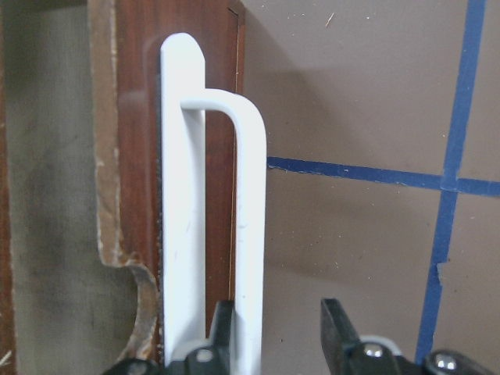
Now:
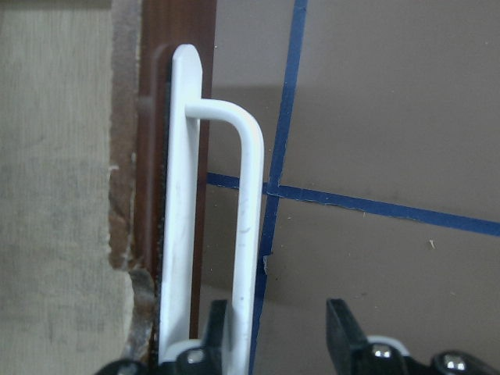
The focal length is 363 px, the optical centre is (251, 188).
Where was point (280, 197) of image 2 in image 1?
[460, 192]
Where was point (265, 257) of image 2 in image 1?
[439, 265]
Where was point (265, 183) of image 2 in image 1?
[437, 177]
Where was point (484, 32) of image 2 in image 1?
out of view
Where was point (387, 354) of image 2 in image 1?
on the gripper
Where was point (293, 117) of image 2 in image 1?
[476, 93]
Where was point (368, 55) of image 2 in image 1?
out of view
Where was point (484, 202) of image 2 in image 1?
out of view
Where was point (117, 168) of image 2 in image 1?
moved
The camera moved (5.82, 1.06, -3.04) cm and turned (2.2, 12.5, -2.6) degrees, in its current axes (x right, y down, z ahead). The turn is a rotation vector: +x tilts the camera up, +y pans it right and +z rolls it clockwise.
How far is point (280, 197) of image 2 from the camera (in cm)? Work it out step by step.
Same point in image 1: (460, 192)
Lens distortion: small
Corrected for the turn = (460, 192) rotated by (-2.2, -12.5, 2.6) degrees = (365, 212)
Shift in x = 365 - 280 = 85 px
Pixels from centre = 365 - 251 = 114 px
Depth = (focal length * move right - pixels from centre * move ahead) / shift = (363 * 5.82 - 114 * (-3.04)) / 85 = (2112.66 - (-346.56)) / 85 = 2459.22 / 85 = 28.9 cm
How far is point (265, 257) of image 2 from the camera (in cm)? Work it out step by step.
Same point in image 1: (439, 265)
Lens distortion: small
Corrected for the turn = (439, 265) rotated by (-2.2, -12.5, 2.6) degrees = (345, 279)
Shift in x = 345 - 265 = 80 px
Pixels from centre = 345 - 251 = 94 px
Depth = (focal length * move right - pixels from centre * move ahead) / shift = (363 * 5.82 - 94 * (-3.04)) / 80 = (2112.66 - (-285.76)) / 80 = 2398.42 / 80 = 30.0 cm
